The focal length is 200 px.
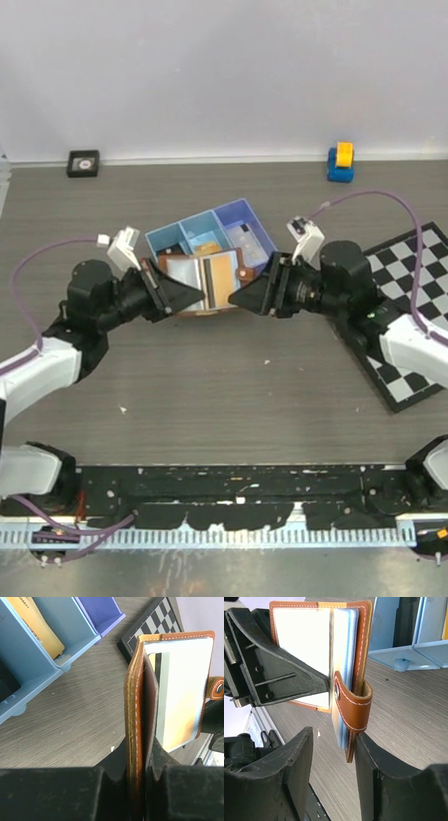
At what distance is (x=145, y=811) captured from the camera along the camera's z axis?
3.03 inches

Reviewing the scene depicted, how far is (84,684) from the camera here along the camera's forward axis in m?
0.315

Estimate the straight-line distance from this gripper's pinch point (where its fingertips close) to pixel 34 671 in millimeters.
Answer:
125

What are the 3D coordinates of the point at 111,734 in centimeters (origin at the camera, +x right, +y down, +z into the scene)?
(0.1, 4.3, 34.2)

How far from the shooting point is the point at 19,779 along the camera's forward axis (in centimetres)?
3.5

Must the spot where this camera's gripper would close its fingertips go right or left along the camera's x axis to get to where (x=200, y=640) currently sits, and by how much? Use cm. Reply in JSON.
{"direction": "right", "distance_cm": 4.5}

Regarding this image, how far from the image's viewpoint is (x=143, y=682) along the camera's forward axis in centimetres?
7.6

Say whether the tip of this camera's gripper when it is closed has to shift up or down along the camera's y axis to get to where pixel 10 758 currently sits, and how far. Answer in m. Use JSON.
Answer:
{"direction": "down", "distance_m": 0.033}

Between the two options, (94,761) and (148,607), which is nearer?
(94,761)

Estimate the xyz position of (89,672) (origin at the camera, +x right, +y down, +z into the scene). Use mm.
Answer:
(-33, -58, 327)

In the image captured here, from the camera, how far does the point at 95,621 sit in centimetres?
31.5

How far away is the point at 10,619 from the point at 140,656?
0.144m

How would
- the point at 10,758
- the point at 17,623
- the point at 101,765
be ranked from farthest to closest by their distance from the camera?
1. the point at 10,758
2. the point at 17,623
3. the point at 101,765

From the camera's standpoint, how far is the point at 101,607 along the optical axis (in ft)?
0.968

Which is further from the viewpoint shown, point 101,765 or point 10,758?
point 10,758

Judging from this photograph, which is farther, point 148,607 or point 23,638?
point 148,607

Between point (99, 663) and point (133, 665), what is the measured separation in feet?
0.906

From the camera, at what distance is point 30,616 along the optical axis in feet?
0.775

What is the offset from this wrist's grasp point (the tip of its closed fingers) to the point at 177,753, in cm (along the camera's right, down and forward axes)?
(15.5, 10.1, 36.6)

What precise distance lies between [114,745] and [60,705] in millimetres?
115

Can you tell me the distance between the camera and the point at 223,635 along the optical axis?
2.075 feet

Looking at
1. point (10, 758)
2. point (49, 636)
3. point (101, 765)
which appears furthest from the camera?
point (49, 636)

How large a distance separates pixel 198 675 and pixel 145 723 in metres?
0.101

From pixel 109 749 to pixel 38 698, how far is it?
0.448ft

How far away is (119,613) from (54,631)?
0.094 meters

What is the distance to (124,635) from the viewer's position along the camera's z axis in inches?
14.83

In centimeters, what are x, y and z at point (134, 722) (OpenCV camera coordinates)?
(0.8, 0.5, 7.2)
